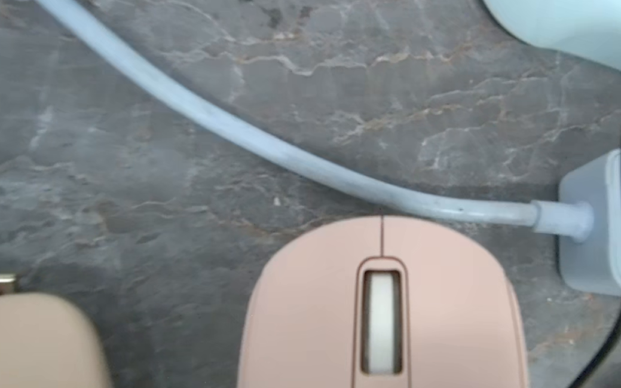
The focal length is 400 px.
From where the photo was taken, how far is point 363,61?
0.14m

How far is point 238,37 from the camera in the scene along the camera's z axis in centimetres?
14.2

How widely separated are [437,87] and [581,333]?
0.329 ft

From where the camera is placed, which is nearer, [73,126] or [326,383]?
[326,383]

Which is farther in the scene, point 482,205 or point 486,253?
point 482,205

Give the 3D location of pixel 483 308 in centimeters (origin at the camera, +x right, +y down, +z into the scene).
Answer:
(3.5, 2.1, 7.5)

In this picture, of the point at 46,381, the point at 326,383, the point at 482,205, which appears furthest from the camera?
the point at 482,205

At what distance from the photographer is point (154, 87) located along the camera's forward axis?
0.13 meters

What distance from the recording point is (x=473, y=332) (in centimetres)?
7.3

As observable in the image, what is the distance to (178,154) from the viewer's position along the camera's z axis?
13.3 cm

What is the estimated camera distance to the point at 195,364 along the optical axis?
0.397ft

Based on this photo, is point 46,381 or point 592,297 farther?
point 592,297

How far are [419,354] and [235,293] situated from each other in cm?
6.9

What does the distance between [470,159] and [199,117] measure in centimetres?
9.3

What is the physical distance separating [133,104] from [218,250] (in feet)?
0.16

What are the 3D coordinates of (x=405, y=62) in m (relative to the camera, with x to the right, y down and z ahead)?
(0.036, -0.045, 0.147)

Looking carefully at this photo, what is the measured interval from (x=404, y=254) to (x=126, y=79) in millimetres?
103

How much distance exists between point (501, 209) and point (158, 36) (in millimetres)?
122

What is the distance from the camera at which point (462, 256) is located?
80 mm

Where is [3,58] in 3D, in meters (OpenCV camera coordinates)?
(-0.086, -0.036, 0.134)

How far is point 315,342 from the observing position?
0.08 m

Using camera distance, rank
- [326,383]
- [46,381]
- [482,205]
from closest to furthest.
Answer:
[326,383], [46,381], [482,205]

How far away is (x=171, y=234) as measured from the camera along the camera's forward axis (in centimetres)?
12.8
